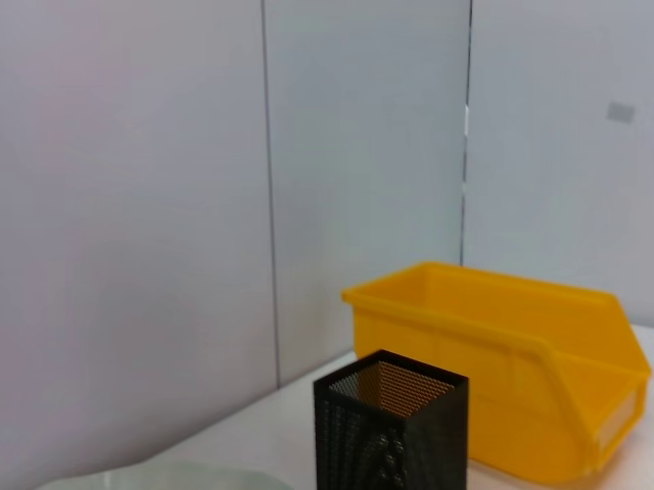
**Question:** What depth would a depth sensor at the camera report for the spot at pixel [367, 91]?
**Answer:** 27.3 inches

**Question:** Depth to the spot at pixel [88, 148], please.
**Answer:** 17.7 inches

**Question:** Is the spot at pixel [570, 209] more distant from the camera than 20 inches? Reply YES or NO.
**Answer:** YES

